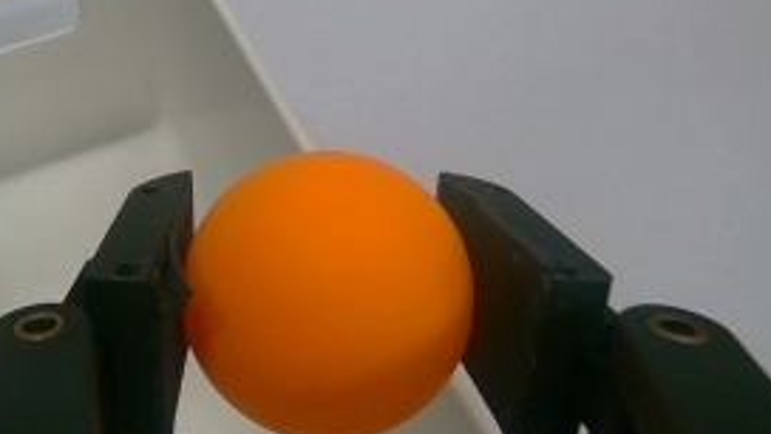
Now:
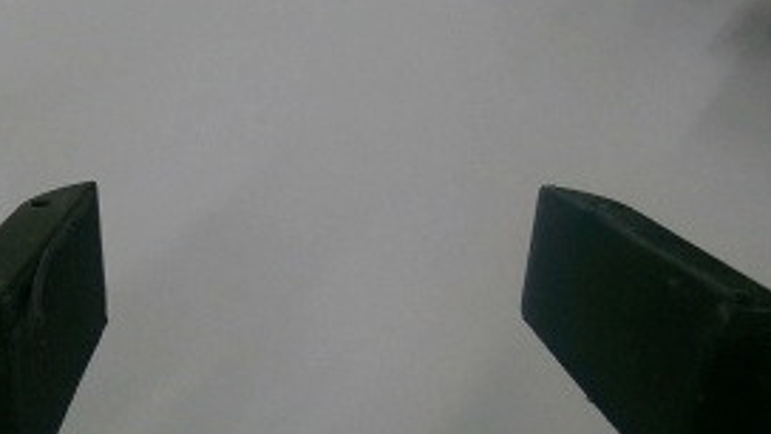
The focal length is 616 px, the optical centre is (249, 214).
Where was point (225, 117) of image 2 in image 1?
[691, 216]
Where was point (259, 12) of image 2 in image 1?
[720, 128]
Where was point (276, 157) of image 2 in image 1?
[736, 263]
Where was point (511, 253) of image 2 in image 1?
out of view
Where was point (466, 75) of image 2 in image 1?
out of view
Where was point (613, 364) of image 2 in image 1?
on the gripper
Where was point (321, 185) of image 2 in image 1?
out of view
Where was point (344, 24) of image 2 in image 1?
out of view
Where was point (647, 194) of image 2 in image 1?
out of view
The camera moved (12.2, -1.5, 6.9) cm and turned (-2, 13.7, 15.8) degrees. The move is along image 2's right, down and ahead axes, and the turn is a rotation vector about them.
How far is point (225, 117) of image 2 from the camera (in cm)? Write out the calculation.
In image 1: (691, 216)
Lens distortion: small
With the camera's turn undone = (691, 216) rotated by (2, -13.7, -15.8) degrees = (484, 108)
Disparity in x = 484 - 225 = 259 px
Pixels from centre = 484 - 249 = 235 px
Depth = (focal length × move right - pixels from centre × move ahead) / disparity = (616 × 12.2 - 235 × 6.9) / 259 = (7515.2 - 1621.5) / 259 = 5893.7 / 259 = 22.8 cm
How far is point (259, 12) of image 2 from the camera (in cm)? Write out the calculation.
In image 1: (720, 128)
Lens distortion: small
With the camera's turn undone = (720, 128) rotated by (2, -13.7, -15.8) degrees = (487, 27)
Disparity in x = 487 - 259 = 228 px
Pixels from centre = 487 - 249 = 238 px
Depth = (focal length × move right - pixels from centre × move ahead) / disparity = (616 × 12.2 - 238 × 6.9) / 228 = (7515.2 - 1642.2) / 228 = 5873 / 228 = 25.8 cm
